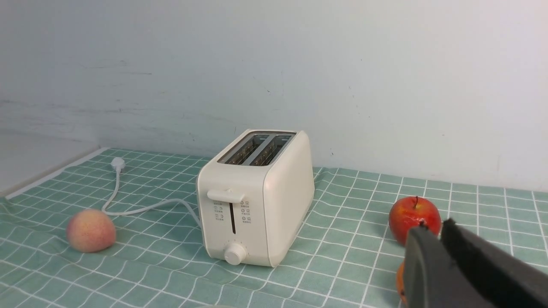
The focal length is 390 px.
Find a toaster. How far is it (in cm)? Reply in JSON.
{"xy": [255, 179], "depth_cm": 55.7}
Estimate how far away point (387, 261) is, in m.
0.622
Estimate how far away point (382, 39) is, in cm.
78.2
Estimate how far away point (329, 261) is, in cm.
63.3
